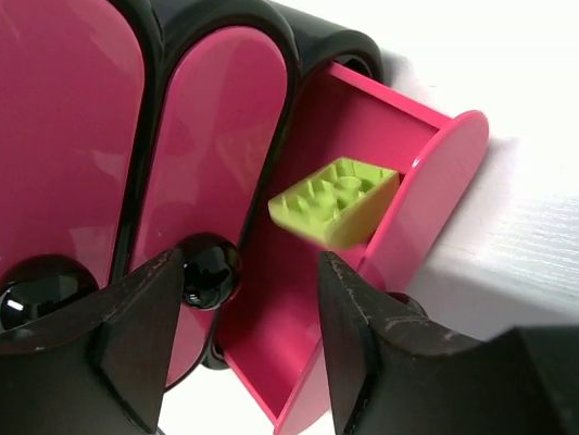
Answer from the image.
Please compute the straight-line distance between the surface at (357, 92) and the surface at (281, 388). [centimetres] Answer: They're about 15.3 cm apart.
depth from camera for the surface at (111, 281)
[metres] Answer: I'd estimate 0.154 m.
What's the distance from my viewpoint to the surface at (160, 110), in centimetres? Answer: 13.2 cm or so.
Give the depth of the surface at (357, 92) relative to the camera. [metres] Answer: Looks like 0.197 m.
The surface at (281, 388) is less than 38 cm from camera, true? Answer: yes
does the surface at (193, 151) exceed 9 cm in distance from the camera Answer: yes
